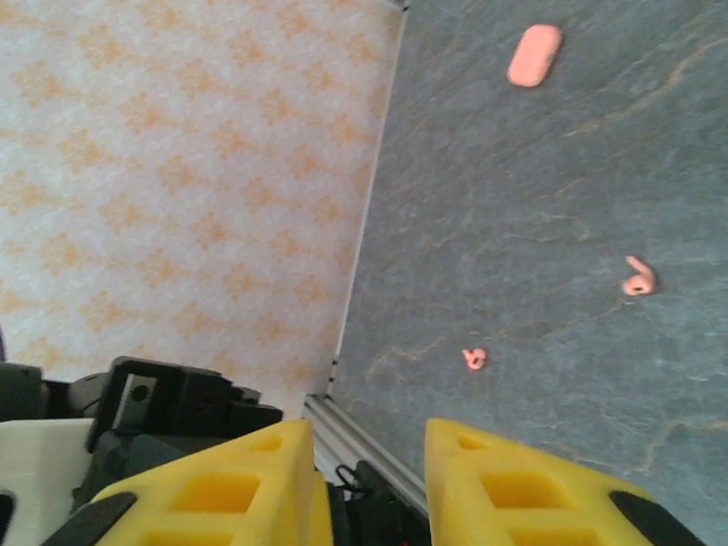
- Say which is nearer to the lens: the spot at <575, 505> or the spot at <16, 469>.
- the spot at <575, 505>
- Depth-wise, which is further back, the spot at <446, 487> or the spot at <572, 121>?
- the spot at <572, 121>
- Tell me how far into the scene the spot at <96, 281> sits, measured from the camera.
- 66.7 centimetres
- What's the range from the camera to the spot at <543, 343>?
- 42.9 centimetres
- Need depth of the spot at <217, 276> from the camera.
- 74.8 centimetres
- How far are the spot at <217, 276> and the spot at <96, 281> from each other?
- 16.8 centimetres
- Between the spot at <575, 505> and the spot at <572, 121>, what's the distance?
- 44.5 centimetres
